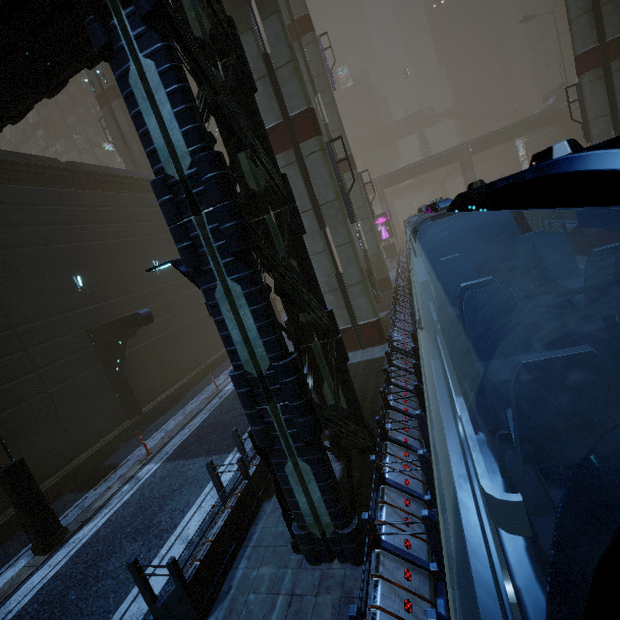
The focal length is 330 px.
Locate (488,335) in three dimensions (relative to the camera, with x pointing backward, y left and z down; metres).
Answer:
(-3.12, -1.71, 0.24)

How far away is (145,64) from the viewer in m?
4.10

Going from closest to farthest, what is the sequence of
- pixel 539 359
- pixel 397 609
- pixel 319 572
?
pixel 539 359 → pixel 397 609 → pixel 319 572

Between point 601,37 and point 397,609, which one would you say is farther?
point 601,37

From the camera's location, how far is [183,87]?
162 inches

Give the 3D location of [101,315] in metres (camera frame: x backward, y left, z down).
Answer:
(-16.56, 10.58, 0.23)

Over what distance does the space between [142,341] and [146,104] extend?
16614mm

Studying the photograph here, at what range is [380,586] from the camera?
14.0 ft

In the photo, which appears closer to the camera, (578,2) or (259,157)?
(259,157)

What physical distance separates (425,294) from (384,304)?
59.6 ft

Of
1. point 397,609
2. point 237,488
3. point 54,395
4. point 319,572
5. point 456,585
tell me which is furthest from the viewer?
point 54,395

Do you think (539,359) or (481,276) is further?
(481,276)

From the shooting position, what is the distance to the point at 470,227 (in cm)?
741

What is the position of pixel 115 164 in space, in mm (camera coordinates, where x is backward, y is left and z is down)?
(-49412, 29656, -22302)

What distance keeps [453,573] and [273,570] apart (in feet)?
10.1

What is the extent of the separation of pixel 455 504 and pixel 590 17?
25584 millimetres

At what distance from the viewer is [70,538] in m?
8.84

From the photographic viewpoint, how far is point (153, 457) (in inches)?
461

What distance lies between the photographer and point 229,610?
5.45 meters

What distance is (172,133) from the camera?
4.25m

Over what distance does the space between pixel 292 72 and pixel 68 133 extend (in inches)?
2033

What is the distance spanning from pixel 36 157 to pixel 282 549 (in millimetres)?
20817

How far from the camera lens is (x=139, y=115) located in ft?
14.1
